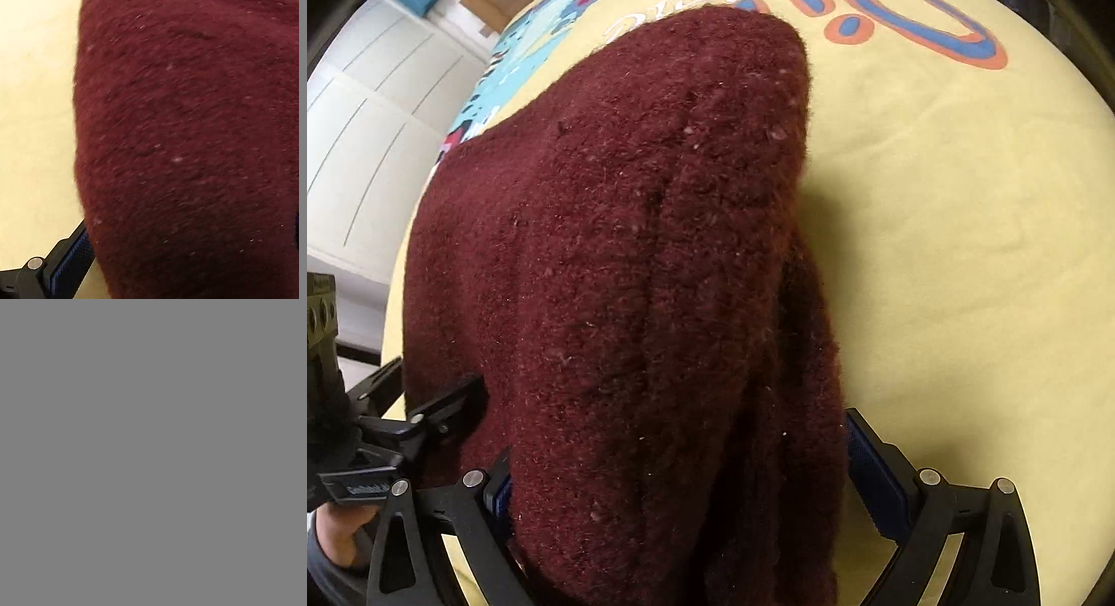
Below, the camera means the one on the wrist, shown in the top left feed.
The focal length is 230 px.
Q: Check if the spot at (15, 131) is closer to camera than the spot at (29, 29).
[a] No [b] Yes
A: [b] Yes
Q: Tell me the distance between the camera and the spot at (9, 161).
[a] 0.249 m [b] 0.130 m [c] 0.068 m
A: [b] 0.130 m
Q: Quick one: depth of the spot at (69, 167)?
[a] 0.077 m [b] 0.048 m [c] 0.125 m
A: [c] 0.125 m
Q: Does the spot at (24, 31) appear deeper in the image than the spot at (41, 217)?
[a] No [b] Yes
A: [b] Yes
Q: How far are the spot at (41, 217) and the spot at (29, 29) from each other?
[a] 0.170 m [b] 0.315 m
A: [a] 0.170 m
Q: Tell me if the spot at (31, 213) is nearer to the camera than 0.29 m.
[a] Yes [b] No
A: [a] Yes
